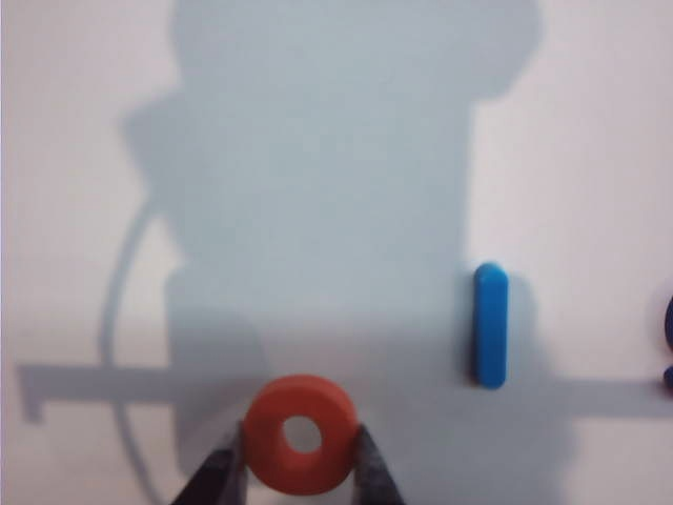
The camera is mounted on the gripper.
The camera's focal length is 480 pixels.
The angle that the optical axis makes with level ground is 77 deg.
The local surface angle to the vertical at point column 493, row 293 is 85 deg.
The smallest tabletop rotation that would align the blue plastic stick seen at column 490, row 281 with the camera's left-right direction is 87 deg.
